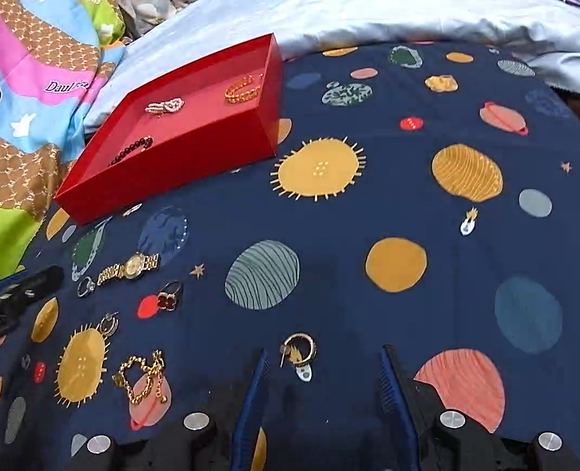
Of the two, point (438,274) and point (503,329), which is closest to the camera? Point (503,329) is nearer the lens.
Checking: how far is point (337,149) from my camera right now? 257 mm from the camera.
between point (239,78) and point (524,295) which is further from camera It's point (239,78).
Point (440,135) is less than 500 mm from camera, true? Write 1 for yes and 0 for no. 1
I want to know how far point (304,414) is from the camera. The camera is 141 mm from point (304,414).
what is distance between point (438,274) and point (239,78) Estimated: 387 mm.
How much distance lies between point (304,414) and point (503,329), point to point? I get 106 mm.
